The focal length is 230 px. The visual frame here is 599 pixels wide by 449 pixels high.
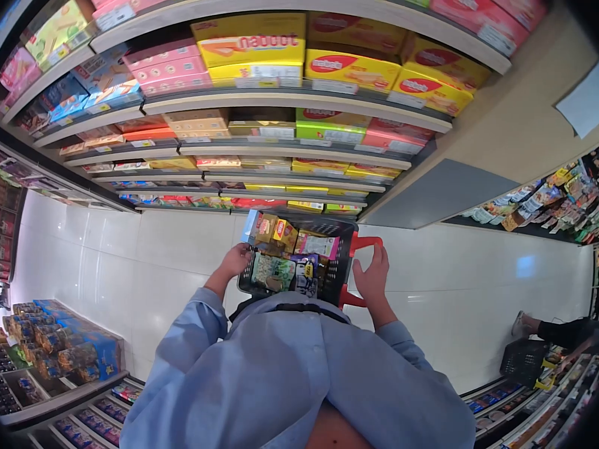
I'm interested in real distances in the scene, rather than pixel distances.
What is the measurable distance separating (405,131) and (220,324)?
70.7 cm

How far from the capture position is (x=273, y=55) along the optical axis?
352mm

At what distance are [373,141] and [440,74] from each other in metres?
0.321

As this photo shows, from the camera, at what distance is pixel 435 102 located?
16.13 inches

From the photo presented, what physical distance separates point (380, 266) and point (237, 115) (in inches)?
23.42

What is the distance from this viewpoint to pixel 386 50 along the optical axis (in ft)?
1.160

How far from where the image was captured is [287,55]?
1.157ft

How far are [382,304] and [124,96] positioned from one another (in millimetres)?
845

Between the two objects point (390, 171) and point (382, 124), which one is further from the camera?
point (390, 171)

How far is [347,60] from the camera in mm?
369

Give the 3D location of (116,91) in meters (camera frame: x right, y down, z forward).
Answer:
(-0.503, -0.369, 0.396)

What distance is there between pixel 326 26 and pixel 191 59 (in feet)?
0.914

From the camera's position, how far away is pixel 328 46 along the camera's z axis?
1.187 ft

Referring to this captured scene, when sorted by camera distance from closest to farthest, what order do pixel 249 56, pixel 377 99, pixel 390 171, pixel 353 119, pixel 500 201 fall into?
pixel 249 56, pixel 377 99, pixel 353 119, pixel 390 171, pixel 500 201

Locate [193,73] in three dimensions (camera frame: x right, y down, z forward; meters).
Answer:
(-0.228, -0.329, 0.380)

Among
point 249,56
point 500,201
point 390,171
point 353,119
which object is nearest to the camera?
point 249,56

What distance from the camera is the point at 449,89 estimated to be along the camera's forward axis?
14.51 inches

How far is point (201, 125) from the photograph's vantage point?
23.48 inches

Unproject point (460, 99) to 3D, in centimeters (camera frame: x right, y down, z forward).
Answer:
(38.7, -29.3, 38.2)

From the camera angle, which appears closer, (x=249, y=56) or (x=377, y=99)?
(x=249, y=56)

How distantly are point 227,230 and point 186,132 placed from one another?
2.761 feet

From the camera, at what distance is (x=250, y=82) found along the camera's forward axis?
417mm
